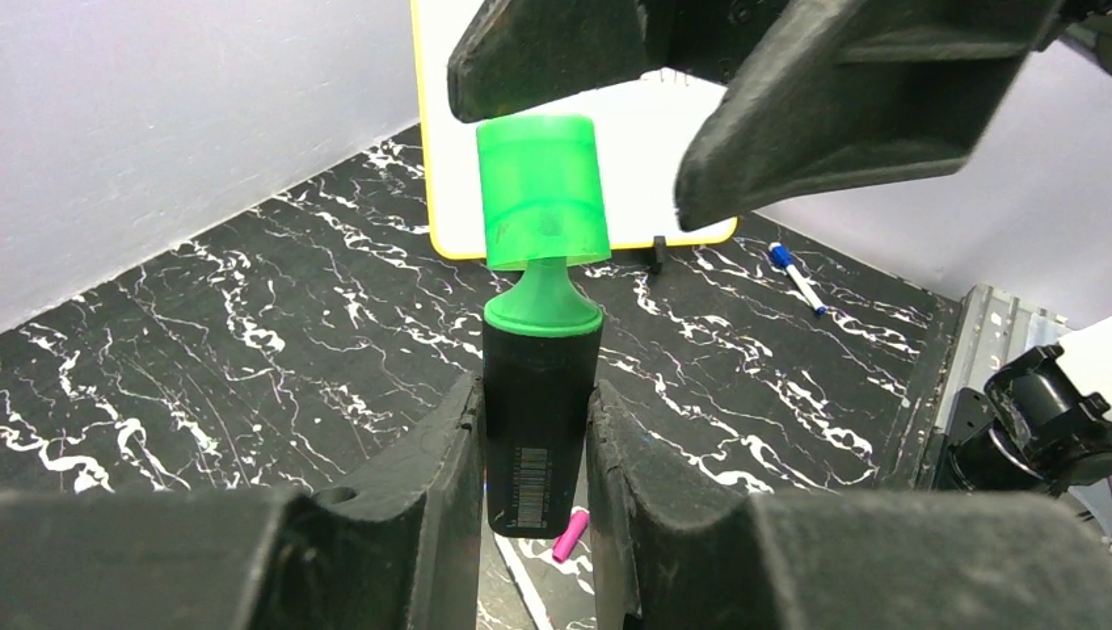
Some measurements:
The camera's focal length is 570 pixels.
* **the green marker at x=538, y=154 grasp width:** 2.6 centimetres
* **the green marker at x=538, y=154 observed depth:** 11.3 centimetres
